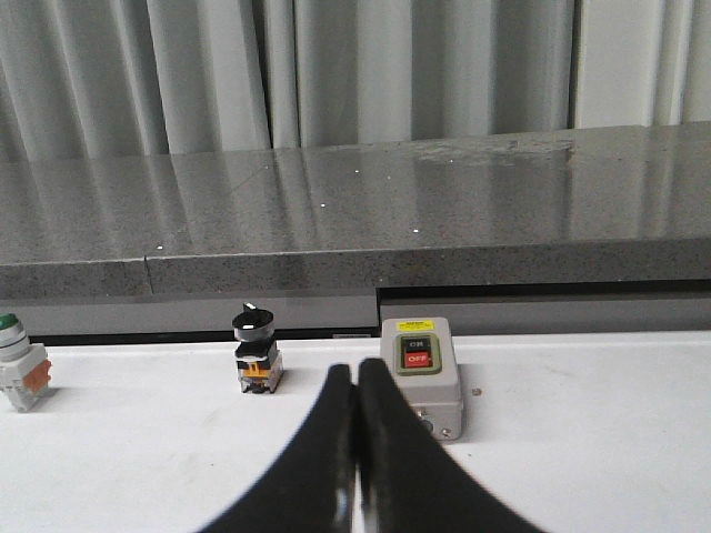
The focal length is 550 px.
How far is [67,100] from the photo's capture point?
1.201 meters

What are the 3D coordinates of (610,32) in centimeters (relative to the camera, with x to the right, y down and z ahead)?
(47.1, -40.3, 100.6)

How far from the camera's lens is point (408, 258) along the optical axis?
0.506 m

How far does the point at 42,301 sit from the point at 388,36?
796 mm

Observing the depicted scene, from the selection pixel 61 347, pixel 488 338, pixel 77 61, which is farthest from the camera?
pixel 77 61

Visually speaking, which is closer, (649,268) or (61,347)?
(649,268)

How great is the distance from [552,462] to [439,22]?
0.929 meters

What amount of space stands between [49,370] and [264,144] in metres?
0.737

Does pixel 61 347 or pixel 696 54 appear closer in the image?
pixel 61 347

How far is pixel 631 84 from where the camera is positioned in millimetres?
1034

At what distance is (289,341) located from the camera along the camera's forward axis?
554 millimetres

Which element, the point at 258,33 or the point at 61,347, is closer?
the point at 61,347

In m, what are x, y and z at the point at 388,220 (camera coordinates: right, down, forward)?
(0.040, -0.036, 0.598)

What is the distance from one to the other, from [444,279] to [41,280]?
15.67 inches

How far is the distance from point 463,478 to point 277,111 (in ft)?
3.604

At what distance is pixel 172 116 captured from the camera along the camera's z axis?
113.8 cm

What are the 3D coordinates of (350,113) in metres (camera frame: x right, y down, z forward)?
(-0.003, -0.295, 1.156)

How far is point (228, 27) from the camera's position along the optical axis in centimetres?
105.8

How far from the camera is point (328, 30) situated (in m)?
1.072

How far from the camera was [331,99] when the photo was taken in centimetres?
112.8

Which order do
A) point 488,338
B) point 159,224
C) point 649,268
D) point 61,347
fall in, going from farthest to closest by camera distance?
point 159,224, point 61,347, point 488,338, point 649,268

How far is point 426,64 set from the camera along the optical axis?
1100mm

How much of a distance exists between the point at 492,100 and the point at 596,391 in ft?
2.550
